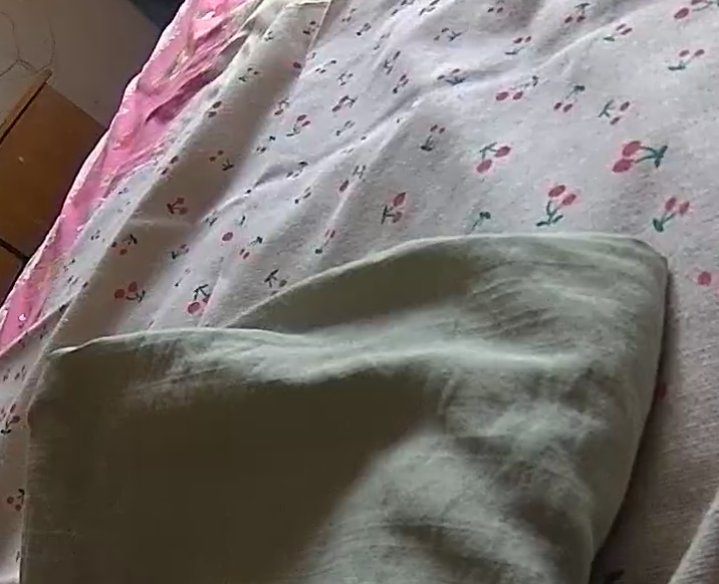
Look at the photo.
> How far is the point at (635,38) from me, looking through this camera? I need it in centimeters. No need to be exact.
24 cm.
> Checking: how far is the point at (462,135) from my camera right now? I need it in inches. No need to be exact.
About 11 in from the camera.
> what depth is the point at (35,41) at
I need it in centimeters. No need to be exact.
Its depth is about 200 cm.
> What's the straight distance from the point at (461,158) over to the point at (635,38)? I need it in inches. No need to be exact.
Close to 3 in.
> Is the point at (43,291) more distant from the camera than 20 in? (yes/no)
Yes
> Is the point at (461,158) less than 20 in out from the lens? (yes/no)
Yes
